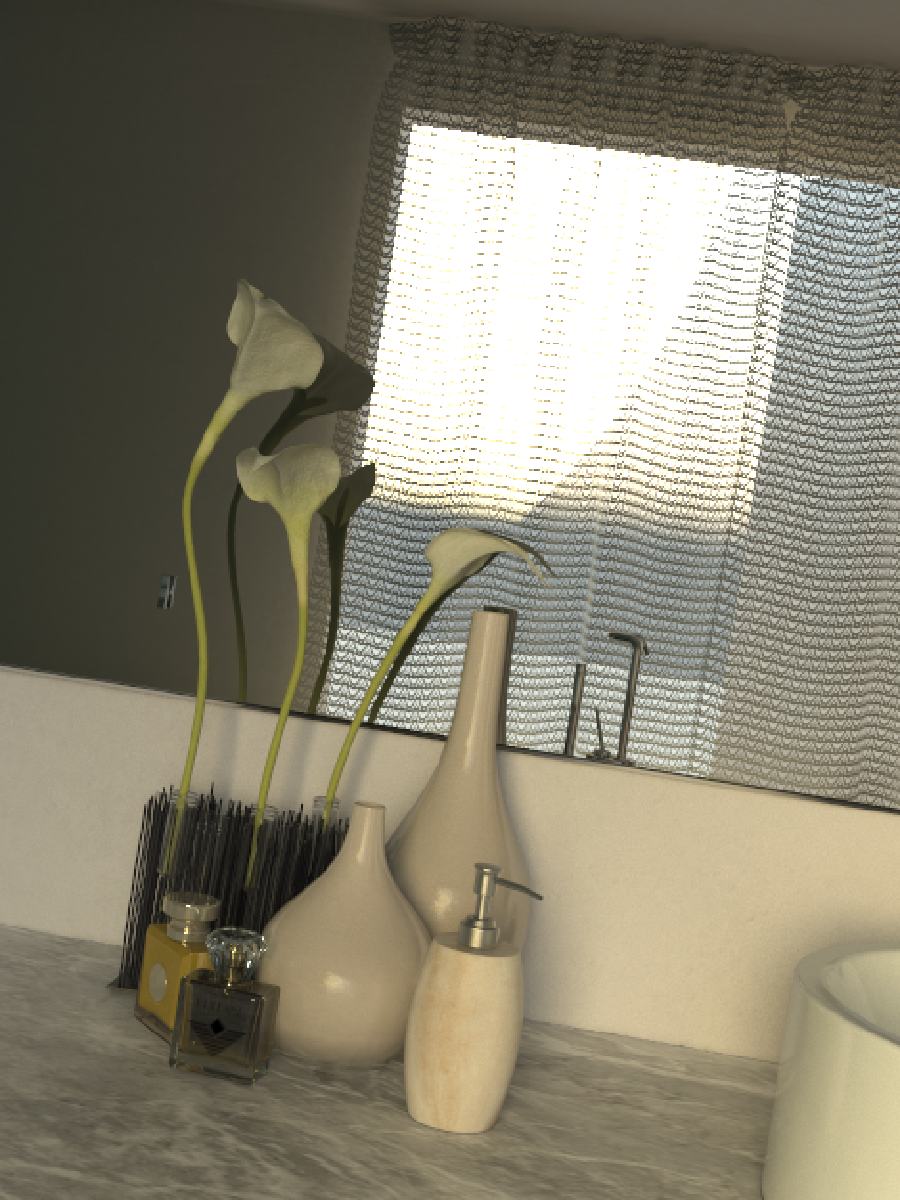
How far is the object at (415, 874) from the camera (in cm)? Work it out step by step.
Endpoints: (504, 681), (275, 1032)
Real size ≈ 28.8 cm
Apparent size = sqrt((504 - 275)^2 + (1032 - 681)^2) = 419 px
Focal length ≈ 1700 px
Depth = focal length * real size / apparent size = 1700 * 28.8 / 419 = 116.8 cm
